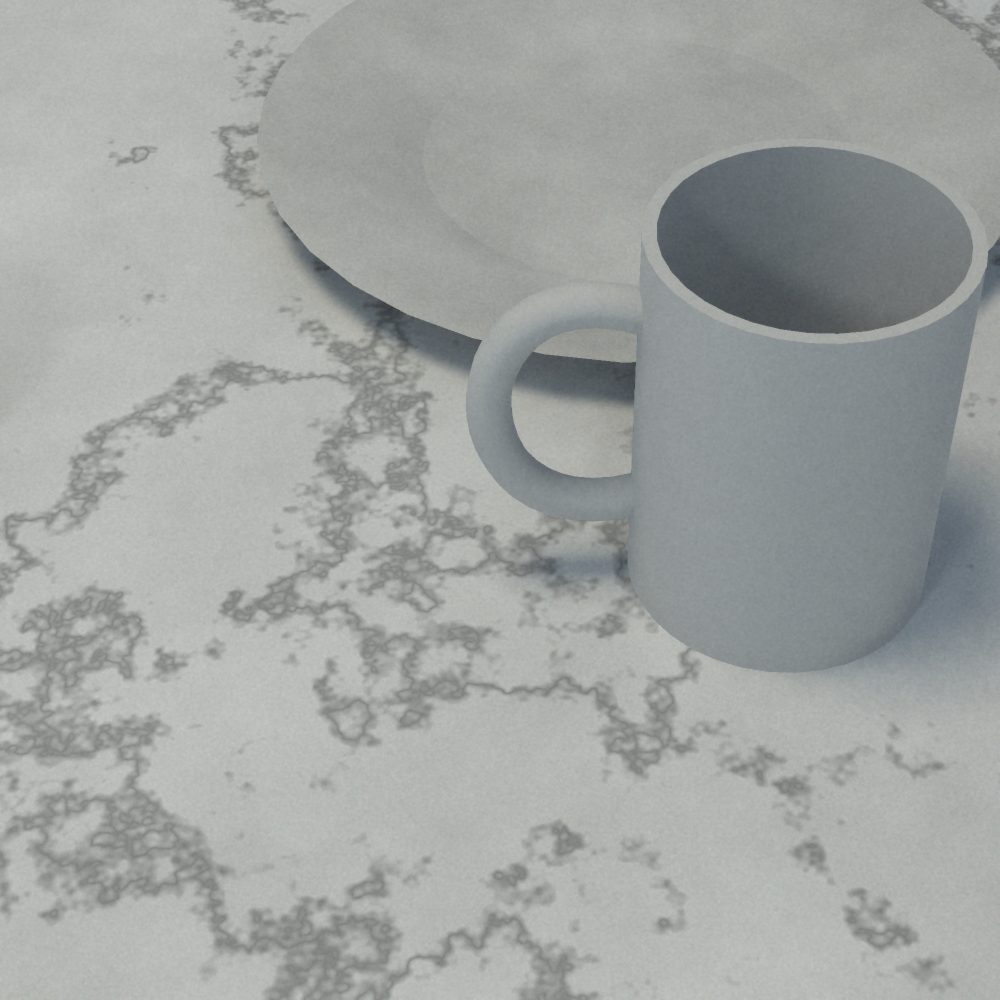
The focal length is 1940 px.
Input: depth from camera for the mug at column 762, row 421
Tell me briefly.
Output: 15.1 inches or so.
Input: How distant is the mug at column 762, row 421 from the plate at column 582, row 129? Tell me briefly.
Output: My estimate is 8.8 inches.
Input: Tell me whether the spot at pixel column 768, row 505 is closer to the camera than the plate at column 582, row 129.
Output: Yes
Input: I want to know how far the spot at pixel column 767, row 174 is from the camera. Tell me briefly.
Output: Maybe 16.5 inches.
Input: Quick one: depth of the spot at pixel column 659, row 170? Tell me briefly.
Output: I'd say 22.3 inches.
